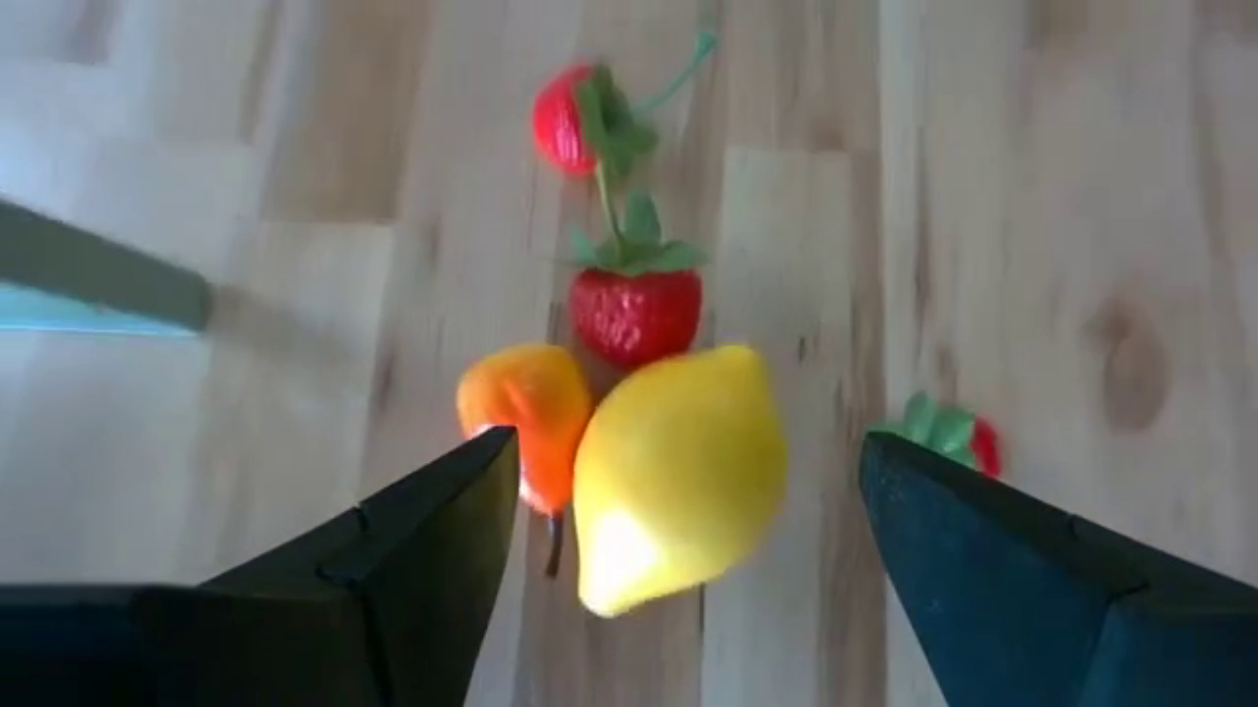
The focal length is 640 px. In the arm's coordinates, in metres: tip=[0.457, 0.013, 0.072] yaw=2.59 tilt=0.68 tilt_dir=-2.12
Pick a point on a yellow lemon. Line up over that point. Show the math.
Yellow lemon: at (683, 448)
Spot straight below the gripper: (685, 481)
Offset right in the picture ≈ -0.001 m
Offset up in the picture ≈ 0.007 m
Picture right, in the arm's axes = (cos(yaw), sin(yaw)) = (cos(2.59), sin(2.59)) = (-0.852, 0.524)
Picture up, in the arm's axes = (-sin(yaw), cos(yaw)) = (-0.524, -0.852)
Move = offset right · picture right + offset up · picture up = -0.001 · (-0.852, 0.524) + 0.007 · (-0.524, -0.852) = (-0.003, -0.006) m
New position = tip + move = (0.457, 0.013) + (-0.003, -0.006) = (0.454, 0.007) m
Length of the move = √((-0.003)² + (-0.006)²) = 0.007 m
Lined up already (within 0.02 m)? 0.007 < 0.02, so yes
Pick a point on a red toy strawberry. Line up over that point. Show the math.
Red toy strawberry: at (635, 297)
Spot straight below the gripper: (685, 481)
Offset right in the picture ≈ -0.009 m
Offset up in the picture ≈ 0.041 m
Picture right, in the arm's axes = (cos(yaw), sin(yaw)) = (cos(2.59), sin(2.59)) = (-0.852, 0.524)
Picture up, in the arm's axes = (-sin(yaw), cos(yaw)) = (-0.524, -0.852)
Move = offset right · picture right + offset up · picture up = -0.009 · (-0.852, 0.524) + 0.041 · (-0.524, -0.852) = (-0.014, -0.040) m
New position = tip + move = (0.457, 0.013) + (-0.014, -0.040) = (0.443, -0.027) m
Length of the move = √((-0.014)² + (-0.040)²) = 0.042 m
Lined up already (within 0.02 m)? 0.042 ≥ 0.02, so no
